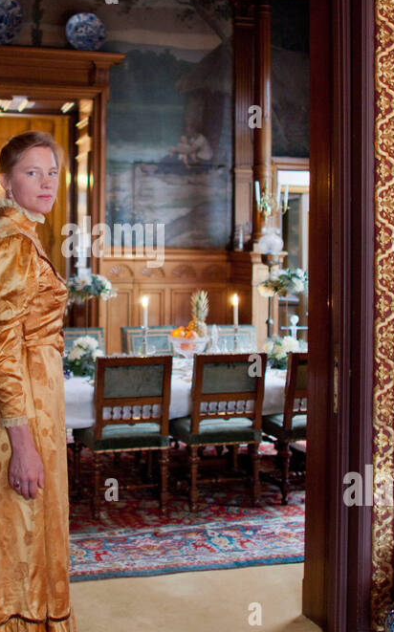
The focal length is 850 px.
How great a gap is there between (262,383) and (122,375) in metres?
0.86

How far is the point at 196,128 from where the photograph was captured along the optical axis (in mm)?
8902

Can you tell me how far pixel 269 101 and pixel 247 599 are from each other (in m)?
6.25

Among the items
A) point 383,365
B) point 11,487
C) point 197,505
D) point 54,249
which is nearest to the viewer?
point 11,487

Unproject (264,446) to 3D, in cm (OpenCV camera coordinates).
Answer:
(51, 101, 672)

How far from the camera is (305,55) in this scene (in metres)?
9.38

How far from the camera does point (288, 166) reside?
9.31m

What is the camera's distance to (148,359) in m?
4.59

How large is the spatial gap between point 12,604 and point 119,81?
7.11m

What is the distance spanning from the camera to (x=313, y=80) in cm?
332

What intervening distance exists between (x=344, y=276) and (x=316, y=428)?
638mm

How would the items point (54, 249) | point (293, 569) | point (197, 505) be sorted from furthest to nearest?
point (54, 249), point (197, 505), point (293, 569)

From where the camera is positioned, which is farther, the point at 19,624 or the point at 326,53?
the point at 326,53

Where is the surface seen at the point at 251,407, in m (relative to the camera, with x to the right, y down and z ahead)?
(0.31, 0.53, 5.03)

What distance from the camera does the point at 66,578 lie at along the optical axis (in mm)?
2371

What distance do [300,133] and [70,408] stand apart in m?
5.65

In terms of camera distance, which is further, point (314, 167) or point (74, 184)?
point (74, 184)

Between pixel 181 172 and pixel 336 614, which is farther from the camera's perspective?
pixel 181 172

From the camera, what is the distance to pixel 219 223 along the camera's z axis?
9086 millimetres

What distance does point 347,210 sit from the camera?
315 centimetres

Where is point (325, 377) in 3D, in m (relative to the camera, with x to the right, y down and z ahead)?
(0.48, 0.23, 3.31)

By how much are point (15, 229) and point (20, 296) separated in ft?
0.61

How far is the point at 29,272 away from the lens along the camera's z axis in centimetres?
225
